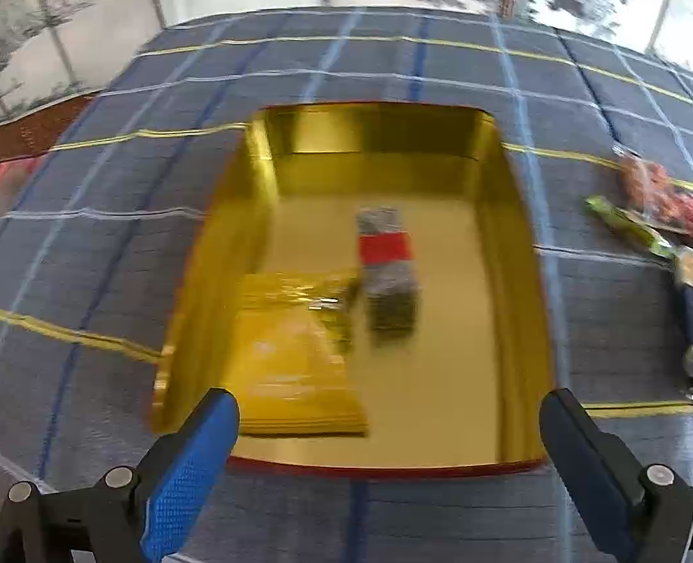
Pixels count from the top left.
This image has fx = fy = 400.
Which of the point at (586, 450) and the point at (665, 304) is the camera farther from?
point at (665, 304)

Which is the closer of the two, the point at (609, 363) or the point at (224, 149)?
point at (609, 363)

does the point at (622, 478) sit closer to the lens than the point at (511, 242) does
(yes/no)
Yes.

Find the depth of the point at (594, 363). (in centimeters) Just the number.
19.7

